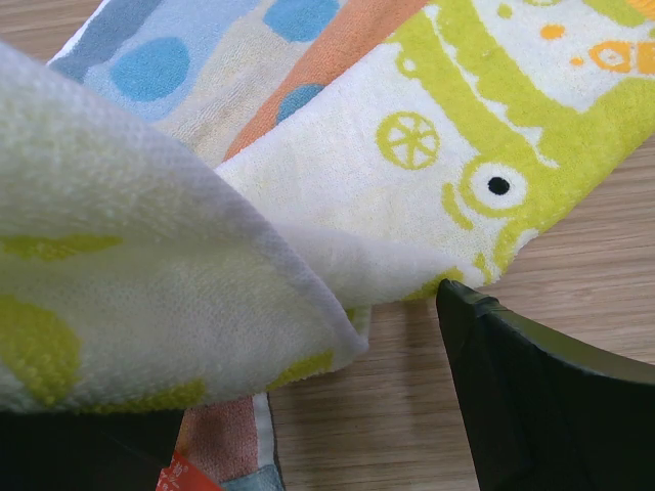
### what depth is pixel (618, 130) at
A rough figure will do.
18 cm

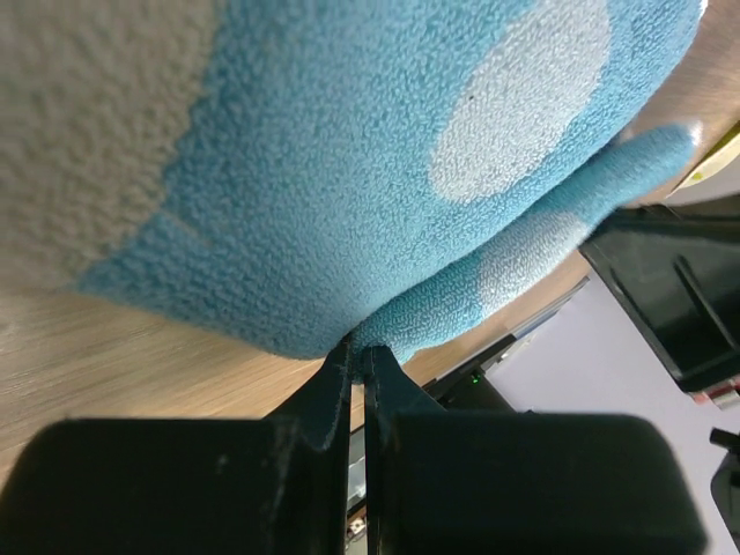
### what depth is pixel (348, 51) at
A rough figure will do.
6 cm

